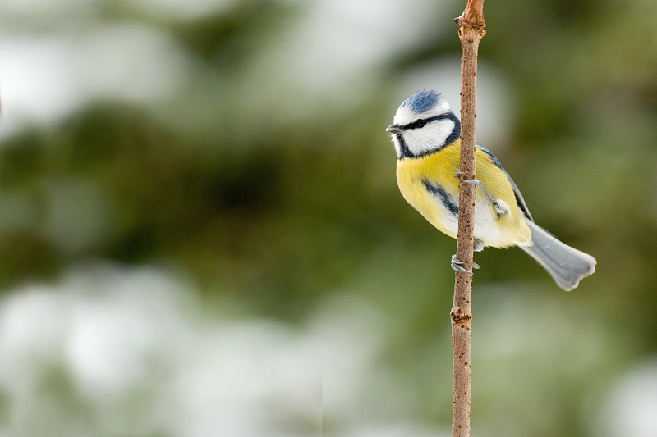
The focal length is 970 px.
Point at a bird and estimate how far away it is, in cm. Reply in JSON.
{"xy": [493, 189], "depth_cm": 42.6}
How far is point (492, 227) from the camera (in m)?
0.430
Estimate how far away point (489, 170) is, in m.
0.436
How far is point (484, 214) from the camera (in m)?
0.426
